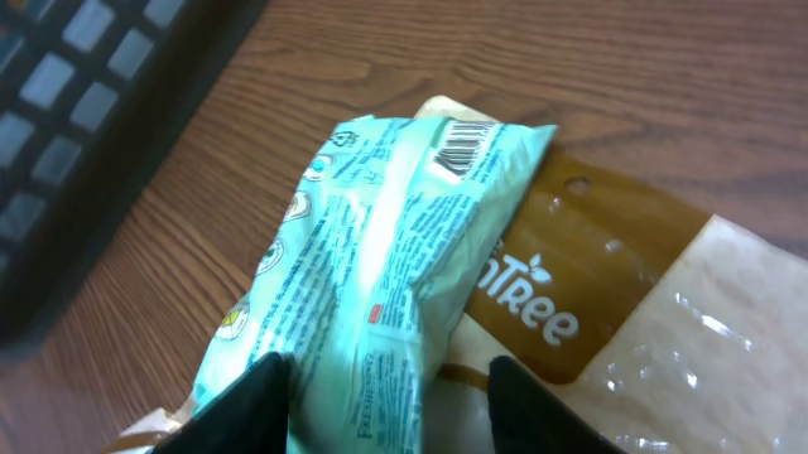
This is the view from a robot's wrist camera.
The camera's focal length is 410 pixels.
What is the full left/right, up/down, forward/back move of the jaws toward the green packet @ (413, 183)? Use millimetres. Roughly is fine. Use a full sentence.
I'd say 4 mm to the right, 33 mm up and 42 mm forward.
